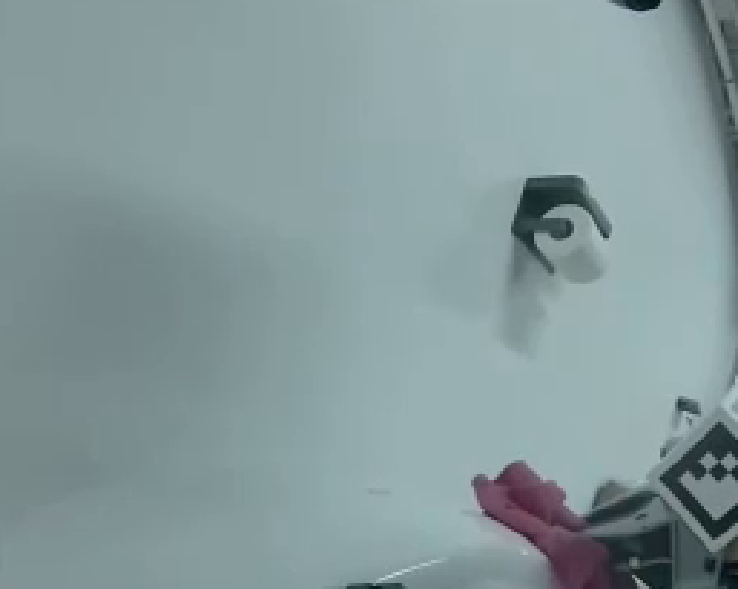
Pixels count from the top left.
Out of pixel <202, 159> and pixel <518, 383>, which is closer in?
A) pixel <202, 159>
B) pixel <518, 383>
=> A)
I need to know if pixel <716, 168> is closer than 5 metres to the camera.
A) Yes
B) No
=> A)
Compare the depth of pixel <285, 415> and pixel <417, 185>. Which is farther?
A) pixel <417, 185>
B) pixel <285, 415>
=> A)
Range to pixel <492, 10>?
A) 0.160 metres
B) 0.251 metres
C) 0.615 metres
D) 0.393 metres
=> C)
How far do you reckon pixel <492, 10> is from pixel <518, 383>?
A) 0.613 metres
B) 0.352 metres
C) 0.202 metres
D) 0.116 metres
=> A)
